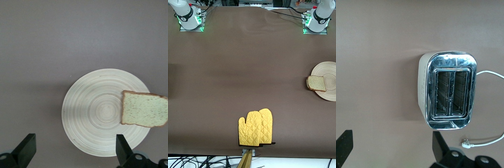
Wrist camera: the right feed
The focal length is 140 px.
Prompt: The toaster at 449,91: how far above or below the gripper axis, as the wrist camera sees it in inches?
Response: 0.4 inches up

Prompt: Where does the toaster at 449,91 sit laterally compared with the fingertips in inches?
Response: 6.1 inches to the right

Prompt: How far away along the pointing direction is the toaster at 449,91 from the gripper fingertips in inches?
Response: 9.9 inches

